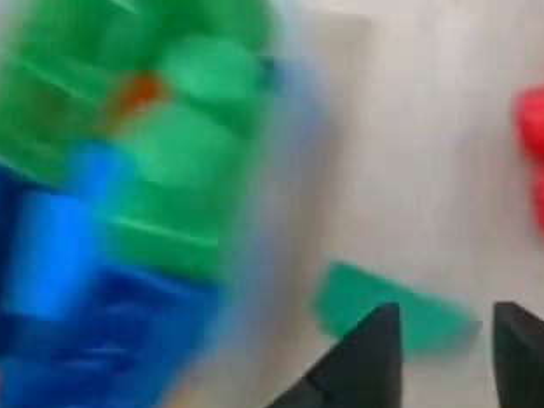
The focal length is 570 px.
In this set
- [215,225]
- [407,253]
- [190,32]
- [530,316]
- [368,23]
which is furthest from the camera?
[368,23]

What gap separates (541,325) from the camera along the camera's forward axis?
0.085 metres

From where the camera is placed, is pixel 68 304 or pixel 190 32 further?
pixel 190 32

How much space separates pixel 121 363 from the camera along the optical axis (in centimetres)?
14.4

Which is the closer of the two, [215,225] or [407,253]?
[215,225]

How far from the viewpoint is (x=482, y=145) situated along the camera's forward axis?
0.210m

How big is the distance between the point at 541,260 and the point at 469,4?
11.5 centimetres

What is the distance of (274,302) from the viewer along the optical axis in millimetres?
217

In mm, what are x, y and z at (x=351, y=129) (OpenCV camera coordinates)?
(33, -30, 231)

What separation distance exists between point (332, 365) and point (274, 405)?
1.2cm

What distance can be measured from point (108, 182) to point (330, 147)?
103 millimetres

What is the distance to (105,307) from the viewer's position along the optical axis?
5.90 inches

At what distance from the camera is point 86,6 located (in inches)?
6.96

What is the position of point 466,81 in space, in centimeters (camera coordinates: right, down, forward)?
(7.9, -5.0, 22.1)

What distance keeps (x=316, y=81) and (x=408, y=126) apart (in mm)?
46

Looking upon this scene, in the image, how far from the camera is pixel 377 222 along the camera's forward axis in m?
0.214

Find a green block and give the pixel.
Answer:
(426,321)

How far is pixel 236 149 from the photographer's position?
6.07 inches
